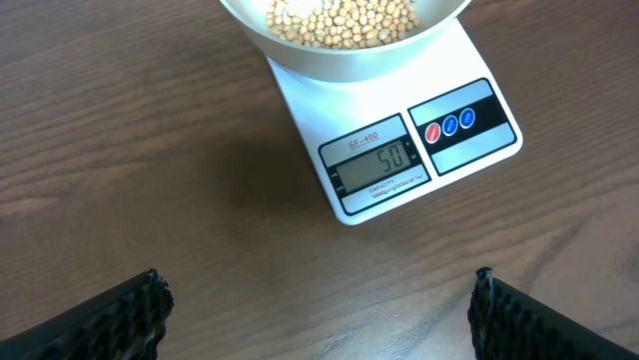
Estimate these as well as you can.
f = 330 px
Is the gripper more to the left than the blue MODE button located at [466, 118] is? Yes.
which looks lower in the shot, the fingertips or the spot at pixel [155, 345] The spot at pixel [155, 345] is lower in the shot.
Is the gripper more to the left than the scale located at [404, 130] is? Yes.
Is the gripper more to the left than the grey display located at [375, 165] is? Yes.
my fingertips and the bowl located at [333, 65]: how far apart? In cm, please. About 13.0 centimetres straight-line.
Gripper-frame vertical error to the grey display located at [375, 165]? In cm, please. You'd move 2.1 centimetres down.
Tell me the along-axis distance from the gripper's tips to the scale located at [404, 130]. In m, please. About 0.159 metres.
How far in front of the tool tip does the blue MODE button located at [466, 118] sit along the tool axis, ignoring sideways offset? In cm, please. It's 16.5 centimetres.
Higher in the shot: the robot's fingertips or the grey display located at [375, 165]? In the shot, the grey display located at [375, 165] appears higher than the robot's fingertips.
